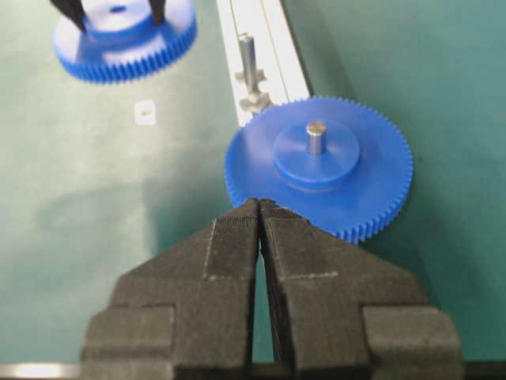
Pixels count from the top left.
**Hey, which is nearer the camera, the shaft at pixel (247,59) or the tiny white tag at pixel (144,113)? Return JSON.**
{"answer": "shaft"}

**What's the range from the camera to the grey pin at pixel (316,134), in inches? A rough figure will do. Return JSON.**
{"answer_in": 12}

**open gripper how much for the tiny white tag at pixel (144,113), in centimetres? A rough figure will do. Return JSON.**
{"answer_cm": 2}

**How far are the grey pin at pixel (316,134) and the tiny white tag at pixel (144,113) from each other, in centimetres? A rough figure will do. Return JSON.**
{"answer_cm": 20}

